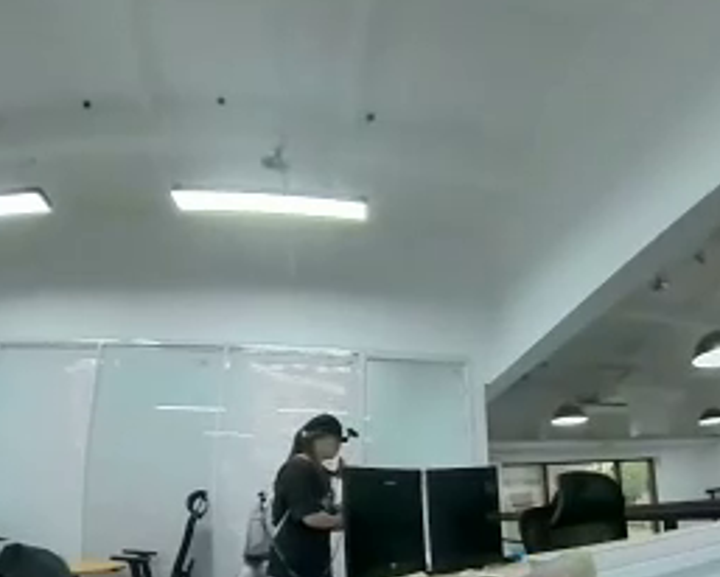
From where the picture was taken, pixel (413, 219) is about 3.89 m away.
Seen from the camera, pixel (701, 569) lies at a depth of 0.28 m.
Pixel (584, 415) lies at roughly 4.89 m from the camera.
Pixel (642, 135) appears at a camera distance of 1.85 m.
